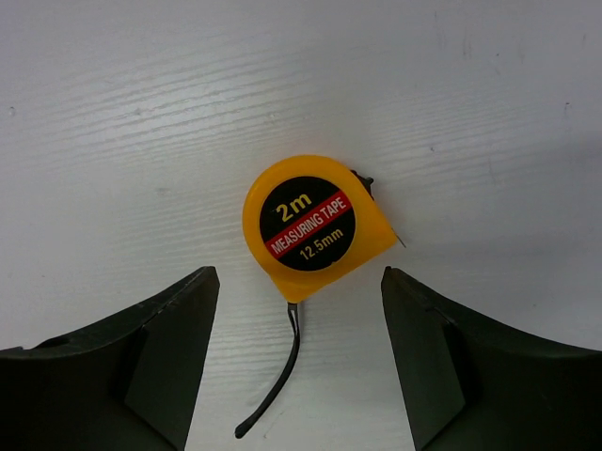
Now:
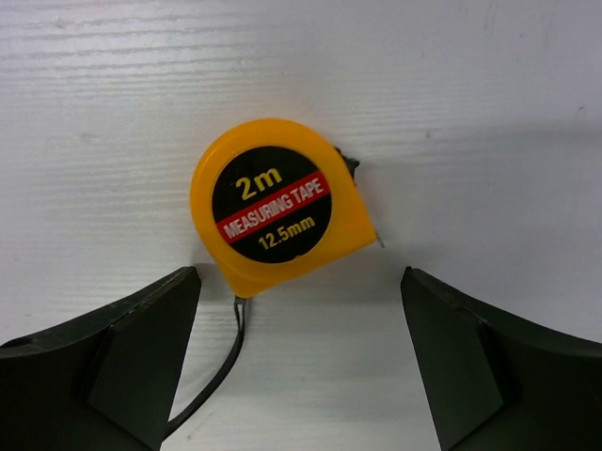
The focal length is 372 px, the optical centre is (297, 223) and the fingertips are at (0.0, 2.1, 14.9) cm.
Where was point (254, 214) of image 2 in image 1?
[294, 232]
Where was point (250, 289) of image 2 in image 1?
[298, 295]
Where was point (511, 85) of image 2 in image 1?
[497, 95]
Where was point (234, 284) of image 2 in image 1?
[285, 292]
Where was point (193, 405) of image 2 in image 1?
[263, 405]
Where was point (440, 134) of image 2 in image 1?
[442, 146]
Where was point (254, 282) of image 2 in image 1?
[300, 288]
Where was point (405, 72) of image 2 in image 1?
[403, 101]
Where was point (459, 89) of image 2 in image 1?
[452, 107]
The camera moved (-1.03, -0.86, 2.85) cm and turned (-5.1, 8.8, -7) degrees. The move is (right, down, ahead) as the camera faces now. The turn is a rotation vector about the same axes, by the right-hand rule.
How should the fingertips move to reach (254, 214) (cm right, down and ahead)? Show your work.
In image 1: (294, 232)
Lens distortion: small
Corrected for the turn = (294, 232) rotated by (5.1, -8.8, 7) degrees = (237, 195)
Shift in y = 195 - 214 = -19 px
Pixels from centre = 195 - 223 = -28 px
Depth = (focal length × move down - pixels from centre × move ahead) / shift = (372 × (-0.86) - (-28) × 2.85) / (-19) = (-319.92 - (-79.8)) / (-19) = -240.12 / (-19) = 12.6 cm
Right of the camera = (x - centre x) × depth / focal length = (254 - 297) × 12.6 / 372 = -1.5 cm
Down from the camera = (y - centre y) × depth / focal length = (214 - 223) × 12.6 / 372 = -0.3 cm
Offset = (right, down, depth) - fingertips = (-1.5, -0.3, 12.6) - (0.0, 2.1, 14.9) = (-1.5, -2.4, -2.3) cm
Would the fingertips close on that exact spot? no
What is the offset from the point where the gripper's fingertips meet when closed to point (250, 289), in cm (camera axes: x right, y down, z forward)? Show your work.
In image 1: (298, 295)
Lens distortion: small
Corrected for the turn = (298, 295) rotated by (5.1, -8.8, 7) degrees = (234, 258)
Shift in y = 258 - 289 = -31 px
Pixels from centre = 258 - 223 = 35 px
Depth = (focal length × move down - pixels from centre × move ahead) / shift = (372 × (-0.86) - 35 × 2.85) / (-31) = (-319.92 - 99.75) / (-31) = -419.67 / (-31) = 13.5 cm
Right of the camera = (x - centre x) × depth / focal length = (250 - 297) × 13.5 / 372 = -1.7 cm
Down from the camera = (y - centre y) × depth / focal length = (289 - 223) × 13.5 / 372 = 2.4 cm
Offset = (right, down, depth) - fingertips = (-1.7, 2.4, 13.5) - (0.0, 2.1, 14.9) = (-1.7, 0.3, -1.4) cm
Would the fingertips close on that exact spot? yes
